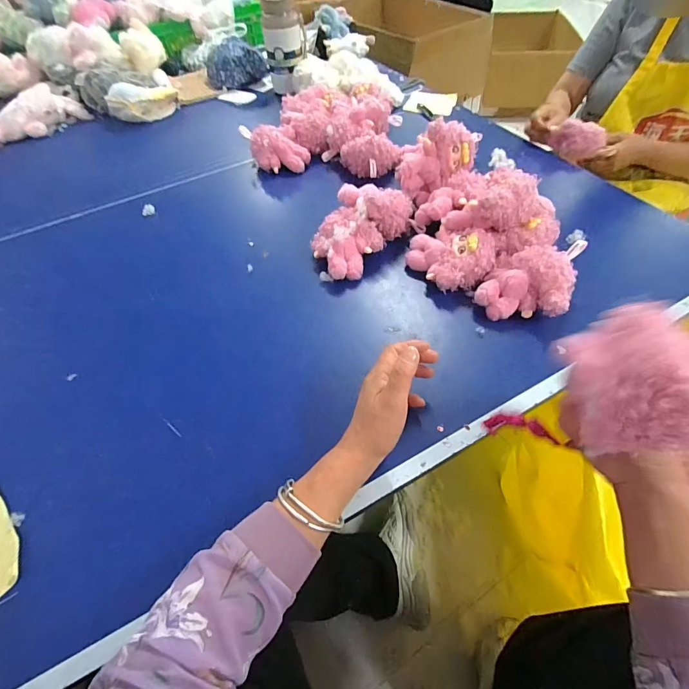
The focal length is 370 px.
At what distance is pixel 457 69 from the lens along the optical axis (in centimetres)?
146.5

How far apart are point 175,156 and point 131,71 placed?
284mm

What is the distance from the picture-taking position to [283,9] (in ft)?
2.936

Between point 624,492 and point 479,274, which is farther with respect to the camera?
point 479,274

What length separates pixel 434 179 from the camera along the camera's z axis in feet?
2.068

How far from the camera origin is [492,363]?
0.489 metres

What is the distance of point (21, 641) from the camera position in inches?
13.48

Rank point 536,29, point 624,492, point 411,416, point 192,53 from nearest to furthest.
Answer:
point 624,492
point 411,416
point 192,53
point 536,29

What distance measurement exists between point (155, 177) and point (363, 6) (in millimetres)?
1440

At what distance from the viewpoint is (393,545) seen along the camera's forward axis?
771 mm

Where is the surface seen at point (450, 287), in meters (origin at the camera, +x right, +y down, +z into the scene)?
(0.152, -0.082, 0.538)

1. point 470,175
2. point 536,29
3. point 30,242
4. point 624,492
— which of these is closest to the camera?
point 624,492

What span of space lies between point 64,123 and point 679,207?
1521 mm

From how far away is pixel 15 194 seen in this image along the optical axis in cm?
88.4

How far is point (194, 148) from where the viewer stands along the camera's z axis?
3.269 ft

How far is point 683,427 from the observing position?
0.811ft

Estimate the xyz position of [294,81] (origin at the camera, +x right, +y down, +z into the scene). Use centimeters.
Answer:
(-12.9, -68.1, 97.0)

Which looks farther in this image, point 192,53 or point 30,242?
point 192,53

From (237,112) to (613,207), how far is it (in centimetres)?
92.8

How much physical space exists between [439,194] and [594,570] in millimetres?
613

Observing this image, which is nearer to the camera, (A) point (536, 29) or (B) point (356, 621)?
(B) point (356, 621)

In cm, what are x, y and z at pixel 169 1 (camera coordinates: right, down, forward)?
(-53.4, -104.7, 114.4)

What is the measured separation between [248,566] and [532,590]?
0.729 metres
